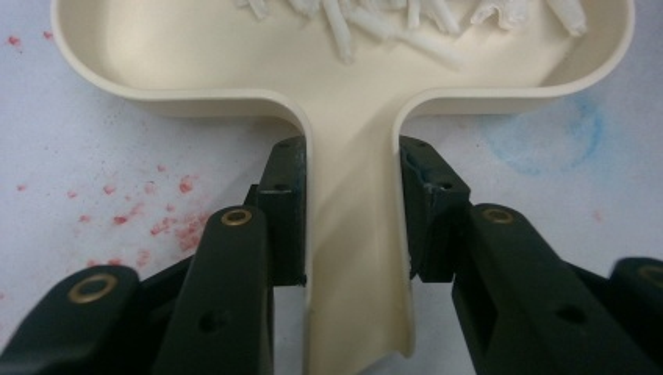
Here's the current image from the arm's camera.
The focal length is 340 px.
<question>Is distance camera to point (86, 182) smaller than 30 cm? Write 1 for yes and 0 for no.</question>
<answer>1</answer>
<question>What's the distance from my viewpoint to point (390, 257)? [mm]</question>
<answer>It's about 93 mm away.</answer>
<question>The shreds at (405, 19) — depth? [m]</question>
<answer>Estimated at 0.114 m.</answer>
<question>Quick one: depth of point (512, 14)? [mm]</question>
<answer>Roughly 112 mm.</answer>
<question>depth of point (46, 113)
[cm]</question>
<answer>Looks like 12.1 cm.</answer>
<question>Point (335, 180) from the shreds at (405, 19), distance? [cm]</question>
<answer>Somewhere around 6.1 cm.</answer>
